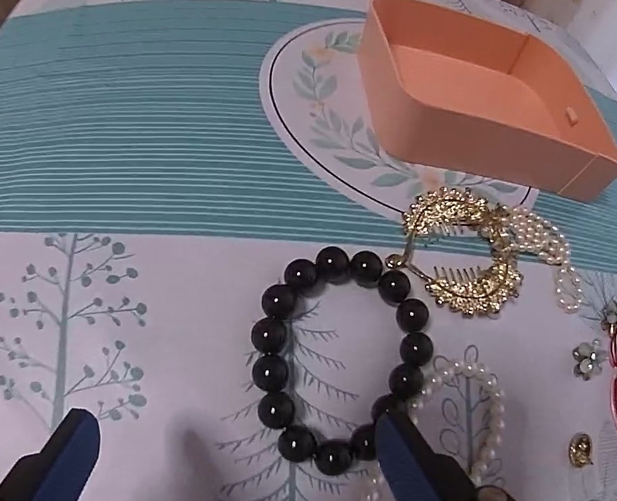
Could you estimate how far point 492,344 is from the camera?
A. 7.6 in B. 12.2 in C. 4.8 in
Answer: A. 7.6 in
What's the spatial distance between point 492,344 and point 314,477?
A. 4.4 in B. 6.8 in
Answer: A. 4.4 in
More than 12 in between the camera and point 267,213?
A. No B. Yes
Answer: A. No
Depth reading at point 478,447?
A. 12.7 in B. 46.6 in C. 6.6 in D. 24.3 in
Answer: C. 6.6 in
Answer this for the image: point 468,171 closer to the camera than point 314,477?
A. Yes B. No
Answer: B. No
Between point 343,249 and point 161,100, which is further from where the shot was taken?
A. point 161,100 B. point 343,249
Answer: A. point 161,100
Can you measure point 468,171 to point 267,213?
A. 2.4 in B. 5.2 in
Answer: B. 5.2 in
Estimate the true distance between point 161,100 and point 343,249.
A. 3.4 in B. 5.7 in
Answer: B. 5.7 in
